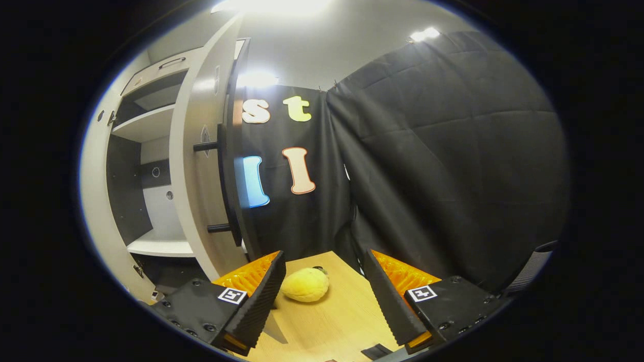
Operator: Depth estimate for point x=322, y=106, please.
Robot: 116.9 centimeters
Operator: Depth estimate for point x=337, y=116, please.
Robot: 109.4 centimeters
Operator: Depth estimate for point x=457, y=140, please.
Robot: 46.8 centimeters
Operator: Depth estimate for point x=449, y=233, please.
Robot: 51.3 centimeters
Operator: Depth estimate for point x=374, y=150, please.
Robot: 85.1 centimeters
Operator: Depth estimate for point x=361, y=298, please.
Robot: 43.9 centimeters
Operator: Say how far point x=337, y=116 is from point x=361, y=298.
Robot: 120.0 centimeters
